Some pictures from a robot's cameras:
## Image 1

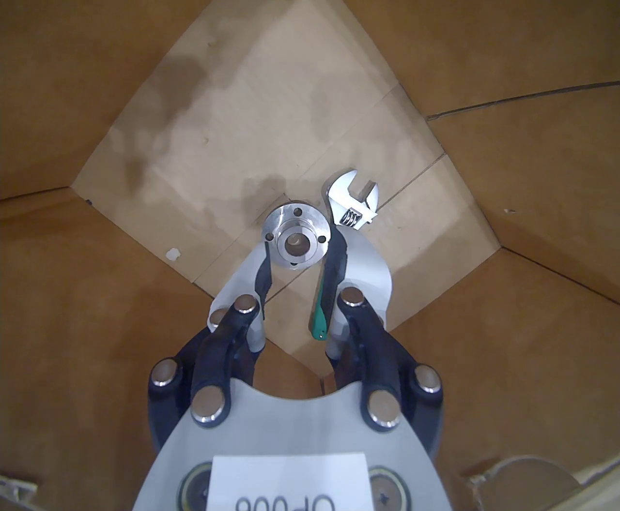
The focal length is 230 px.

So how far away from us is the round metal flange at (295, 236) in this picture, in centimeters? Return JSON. {"result_cm": 17.8}
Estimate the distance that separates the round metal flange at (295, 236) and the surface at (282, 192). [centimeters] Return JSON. {"result_cm": 3.5}
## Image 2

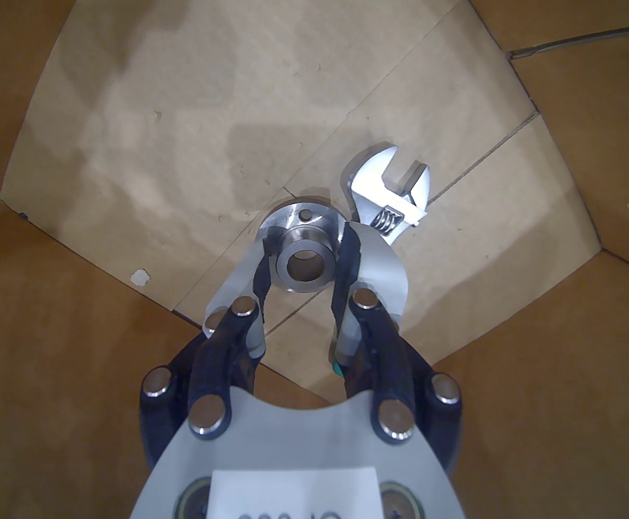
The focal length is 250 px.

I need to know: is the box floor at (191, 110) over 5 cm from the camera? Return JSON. {"result": true}
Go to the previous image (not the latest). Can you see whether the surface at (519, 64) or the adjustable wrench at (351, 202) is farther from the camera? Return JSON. {"result": "adjustable wrench at (351, 202)"}
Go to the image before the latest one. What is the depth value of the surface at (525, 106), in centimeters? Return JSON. {"result_cm": 9.2}
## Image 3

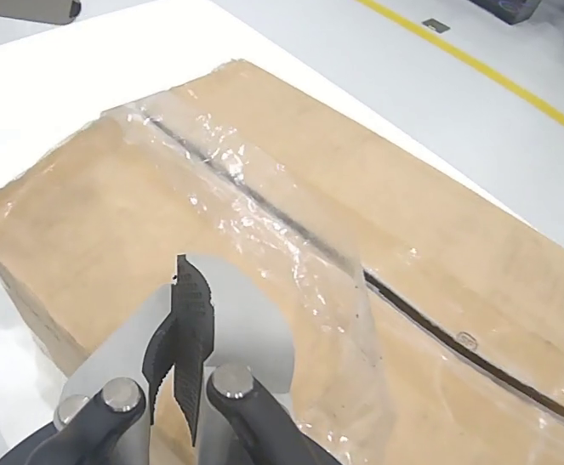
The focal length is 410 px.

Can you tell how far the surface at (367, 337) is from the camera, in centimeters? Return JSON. {"result_cm": 20.0}
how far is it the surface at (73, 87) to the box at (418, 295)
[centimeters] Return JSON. {"result_cm": 51.3}
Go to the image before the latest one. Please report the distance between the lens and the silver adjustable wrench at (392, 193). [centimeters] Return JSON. {"result_cm": 12.2}
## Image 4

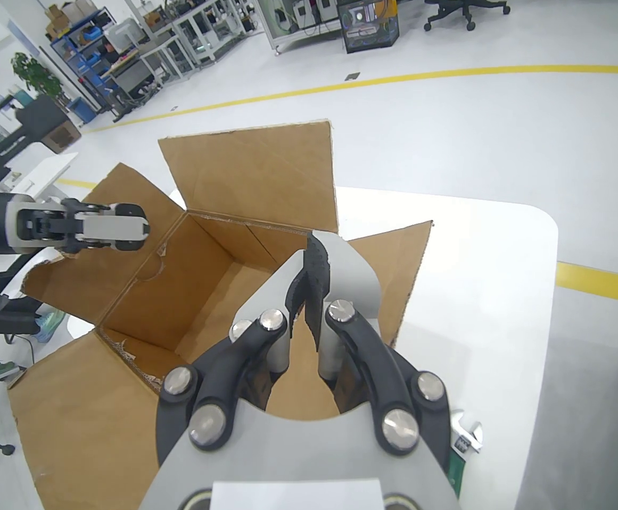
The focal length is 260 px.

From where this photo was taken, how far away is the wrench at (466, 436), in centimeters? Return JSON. {"result_cm": 27.8}
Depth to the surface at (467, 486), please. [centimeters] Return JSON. {"result_cm": 25.6}
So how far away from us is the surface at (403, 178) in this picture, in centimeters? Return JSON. {"result_cm": 135.0}
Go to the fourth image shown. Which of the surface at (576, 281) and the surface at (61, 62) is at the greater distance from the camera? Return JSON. {"result": "surface at (61, 62)"}
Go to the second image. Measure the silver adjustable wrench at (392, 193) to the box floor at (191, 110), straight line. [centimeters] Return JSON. {"result_cm": 10.0}
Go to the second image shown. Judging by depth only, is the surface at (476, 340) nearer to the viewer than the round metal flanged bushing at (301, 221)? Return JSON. {"result": false}
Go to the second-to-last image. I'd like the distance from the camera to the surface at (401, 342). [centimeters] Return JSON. {"result_cm": 20.3}
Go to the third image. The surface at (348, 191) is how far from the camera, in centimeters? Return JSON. {"result_cm": 26.2}
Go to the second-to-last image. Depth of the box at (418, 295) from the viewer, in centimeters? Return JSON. {"result_cm": 22.1}
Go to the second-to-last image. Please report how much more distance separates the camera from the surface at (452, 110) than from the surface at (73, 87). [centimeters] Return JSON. {"result_cm": 138.4}
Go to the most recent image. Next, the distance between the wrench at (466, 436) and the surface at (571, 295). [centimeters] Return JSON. {"result_cm": 86.0}
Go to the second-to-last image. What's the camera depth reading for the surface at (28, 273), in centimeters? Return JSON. {"result_cm": 18.0}
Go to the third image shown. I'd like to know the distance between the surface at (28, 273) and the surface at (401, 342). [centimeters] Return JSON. {"result_cm": 18.4}
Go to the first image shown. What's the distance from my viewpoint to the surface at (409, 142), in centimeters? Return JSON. {"result_cm": 17.0}
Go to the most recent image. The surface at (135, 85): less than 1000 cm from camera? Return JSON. {"result": true}
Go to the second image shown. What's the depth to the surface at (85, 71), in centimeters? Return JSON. {"result_cm": 9.3}
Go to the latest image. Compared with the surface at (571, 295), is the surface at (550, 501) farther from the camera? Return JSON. {"result": false}
